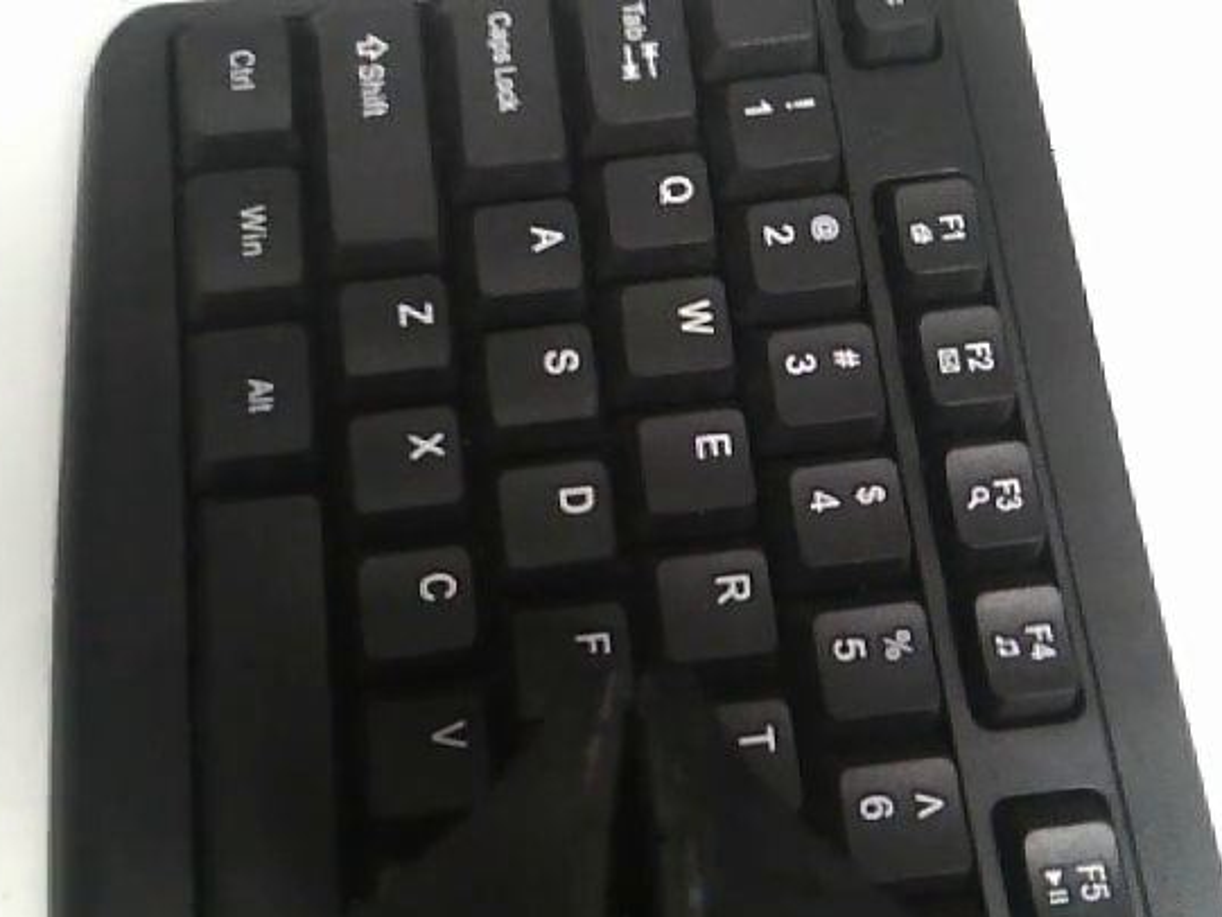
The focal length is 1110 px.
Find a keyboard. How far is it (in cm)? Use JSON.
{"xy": [529, 339], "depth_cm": 14.9}
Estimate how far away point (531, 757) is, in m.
0.094
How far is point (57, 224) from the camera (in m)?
0.170
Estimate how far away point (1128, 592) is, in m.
0.145
